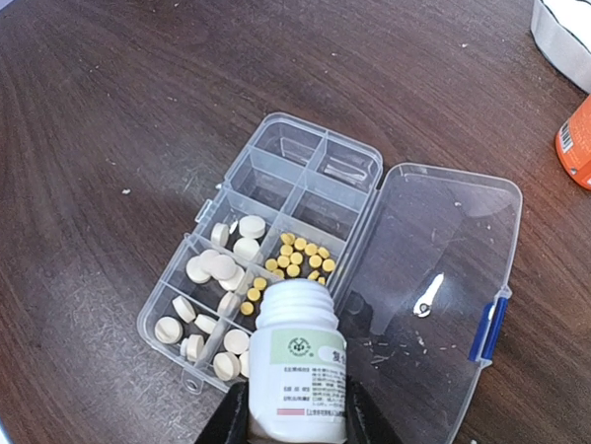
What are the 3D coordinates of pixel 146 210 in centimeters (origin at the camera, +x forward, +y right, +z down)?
(16.6, -7.9, -0.6)

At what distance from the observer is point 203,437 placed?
63 millimetres

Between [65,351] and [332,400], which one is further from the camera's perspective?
[65,351]

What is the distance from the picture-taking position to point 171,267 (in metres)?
0.136

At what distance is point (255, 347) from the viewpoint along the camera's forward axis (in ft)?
0.288

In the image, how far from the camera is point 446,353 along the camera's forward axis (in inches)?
5.36

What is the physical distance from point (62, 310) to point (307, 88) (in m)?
0.193

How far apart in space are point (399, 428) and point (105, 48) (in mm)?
332

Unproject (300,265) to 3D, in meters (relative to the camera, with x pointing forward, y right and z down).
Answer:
(0.150, 0.002, 0.020)

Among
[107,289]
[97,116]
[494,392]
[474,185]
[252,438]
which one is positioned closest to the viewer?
[252,438]

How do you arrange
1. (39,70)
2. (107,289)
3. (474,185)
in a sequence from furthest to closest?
(39,70) > (474,185) > (107,289)

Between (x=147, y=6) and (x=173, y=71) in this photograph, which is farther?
(x=147, y=6)

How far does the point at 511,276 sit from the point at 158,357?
0.180m

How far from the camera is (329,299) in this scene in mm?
101

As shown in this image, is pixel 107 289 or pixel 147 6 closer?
pixel 107 289

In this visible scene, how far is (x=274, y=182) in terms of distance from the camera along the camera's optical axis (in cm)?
15.8

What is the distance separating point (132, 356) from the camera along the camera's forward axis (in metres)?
0.137

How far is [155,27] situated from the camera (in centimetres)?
23.4

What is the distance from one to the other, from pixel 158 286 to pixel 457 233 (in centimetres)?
14.6

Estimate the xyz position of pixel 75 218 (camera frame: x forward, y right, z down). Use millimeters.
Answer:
(165, -127, -2)

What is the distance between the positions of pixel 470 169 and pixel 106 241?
207 mm

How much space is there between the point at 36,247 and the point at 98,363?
0.270ft

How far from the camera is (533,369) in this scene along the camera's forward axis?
130 mm
